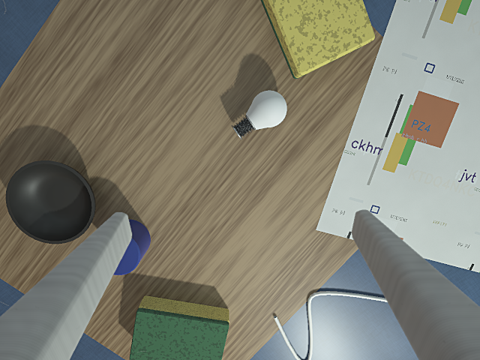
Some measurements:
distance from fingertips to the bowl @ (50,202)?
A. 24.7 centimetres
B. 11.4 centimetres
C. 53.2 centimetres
A.
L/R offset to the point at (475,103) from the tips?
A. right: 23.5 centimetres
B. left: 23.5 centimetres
A.
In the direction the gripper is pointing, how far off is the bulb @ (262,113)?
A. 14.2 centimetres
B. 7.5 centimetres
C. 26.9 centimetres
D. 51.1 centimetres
A.
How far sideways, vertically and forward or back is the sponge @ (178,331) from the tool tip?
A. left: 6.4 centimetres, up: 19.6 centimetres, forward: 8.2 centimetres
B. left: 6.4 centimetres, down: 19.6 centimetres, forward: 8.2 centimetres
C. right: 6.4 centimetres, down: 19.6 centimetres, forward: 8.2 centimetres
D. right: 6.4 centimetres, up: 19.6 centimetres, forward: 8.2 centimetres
B.
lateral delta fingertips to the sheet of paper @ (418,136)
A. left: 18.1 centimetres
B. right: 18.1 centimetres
B.
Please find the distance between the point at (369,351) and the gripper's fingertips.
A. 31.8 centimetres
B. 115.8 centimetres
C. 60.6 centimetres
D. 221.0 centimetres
A.
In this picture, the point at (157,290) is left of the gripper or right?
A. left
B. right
A.
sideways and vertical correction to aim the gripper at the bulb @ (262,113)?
right: 2.0 centimetres, up: 1.4 centimetres
